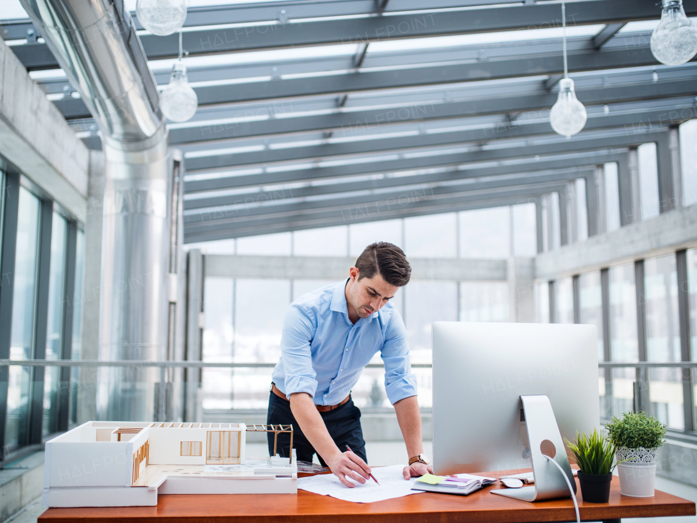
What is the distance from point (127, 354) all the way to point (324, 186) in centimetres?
504

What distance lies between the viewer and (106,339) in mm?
4171

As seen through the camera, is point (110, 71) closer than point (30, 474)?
Yes

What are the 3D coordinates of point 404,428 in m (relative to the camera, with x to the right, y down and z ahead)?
(0.20, 0.61, 2.15)

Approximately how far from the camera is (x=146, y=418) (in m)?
3.88

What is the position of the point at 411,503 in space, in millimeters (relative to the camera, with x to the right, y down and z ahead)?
(174, 669, 1626)

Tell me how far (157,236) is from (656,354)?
6.27 m

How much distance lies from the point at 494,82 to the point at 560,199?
16.1 feet

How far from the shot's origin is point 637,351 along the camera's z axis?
7895 millimetres

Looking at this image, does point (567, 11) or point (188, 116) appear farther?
point (567, 11)

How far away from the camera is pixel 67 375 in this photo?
12.9ft

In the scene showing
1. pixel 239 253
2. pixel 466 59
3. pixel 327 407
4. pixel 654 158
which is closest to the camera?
pixel 327 407

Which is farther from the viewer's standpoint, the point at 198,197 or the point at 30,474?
the point at 198,197

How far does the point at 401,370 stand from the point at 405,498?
608mm

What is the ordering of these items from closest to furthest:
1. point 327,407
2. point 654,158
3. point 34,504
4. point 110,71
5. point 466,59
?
point 327,407, point 110,71, point 34,504, point 466,59, point 654,158

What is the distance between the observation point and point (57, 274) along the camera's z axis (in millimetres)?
5805

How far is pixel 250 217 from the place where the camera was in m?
9.68

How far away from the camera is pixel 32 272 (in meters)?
5.20

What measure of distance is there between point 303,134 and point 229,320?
525 centimetres

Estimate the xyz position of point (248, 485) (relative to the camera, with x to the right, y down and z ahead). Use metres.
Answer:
(-0.28, 0.64, 1.67)

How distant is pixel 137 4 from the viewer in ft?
7.94

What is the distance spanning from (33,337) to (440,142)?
4.76 meters

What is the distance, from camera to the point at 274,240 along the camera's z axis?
446 inches
